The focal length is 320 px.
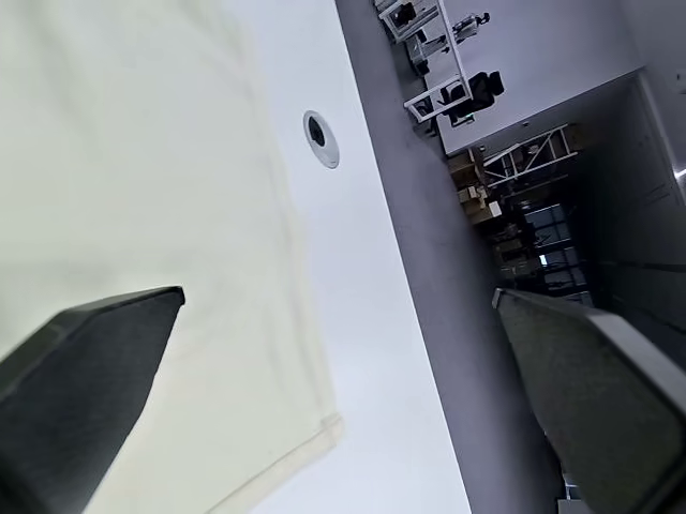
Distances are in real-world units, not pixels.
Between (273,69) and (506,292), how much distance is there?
0.293 metres

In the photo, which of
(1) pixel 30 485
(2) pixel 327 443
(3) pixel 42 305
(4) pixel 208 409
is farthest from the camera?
(2) pixel 327 443

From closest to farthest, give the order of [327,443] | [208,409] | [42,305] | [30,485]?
[30,485] < [42,305] < [208,409] < [327,443]

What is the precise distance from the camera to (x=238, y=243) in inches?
8.02

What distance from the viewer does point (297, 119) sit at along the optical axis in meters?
0.303

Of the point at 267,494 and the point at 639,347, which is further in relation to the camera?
the point at 267,494

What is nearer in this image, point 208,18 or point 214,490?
point 214,490

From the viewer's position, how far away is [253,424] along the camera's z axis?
179mm

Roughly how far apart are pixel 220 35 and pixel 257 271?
7.12 inches

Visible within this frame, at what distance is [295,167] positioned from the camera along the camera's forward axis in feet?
0.918

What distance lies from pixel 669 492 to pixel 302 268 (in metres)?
0.224

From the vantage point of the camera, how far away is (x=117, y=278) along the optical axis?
0.141m

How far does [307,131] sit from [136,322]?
0.280 metres

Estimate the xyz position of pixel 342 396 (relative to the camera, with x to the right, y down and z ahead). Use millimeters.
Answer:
(0, 93, 249)

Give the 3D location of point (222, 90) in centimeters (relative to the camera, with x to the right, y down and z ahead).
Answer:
(-8.4, -13.0, 22.9)

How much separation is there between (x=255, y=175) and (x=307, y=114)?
125 millimetres

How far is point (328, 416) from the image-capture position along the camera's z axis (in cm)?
23.1

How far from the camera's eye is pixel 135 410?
77 mm

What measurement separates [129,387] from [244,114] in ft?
0.738

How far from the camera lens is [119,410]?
0.070 meters

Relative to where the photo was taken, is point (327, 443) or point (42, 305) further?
point (327, 443)

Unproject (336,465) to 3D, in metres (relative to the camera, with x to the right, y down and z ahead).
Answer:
(-0.004, 0.131, 0.224)

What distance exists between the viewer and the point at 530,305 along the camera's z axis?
3.19 inches
